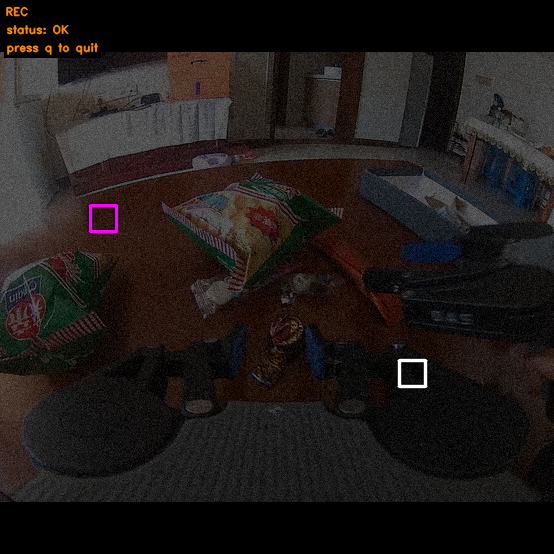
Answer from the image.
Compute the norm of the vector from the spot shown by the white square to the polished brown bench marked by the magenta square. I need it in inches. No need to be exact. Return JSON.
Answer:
{"answer_in": 14}
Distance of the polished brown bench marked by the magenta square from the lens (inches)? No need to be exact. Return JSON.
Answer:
{"answer_in": 11}
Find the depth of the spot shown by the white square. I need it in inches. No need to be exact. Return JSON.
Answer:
{"answer_in": 3}
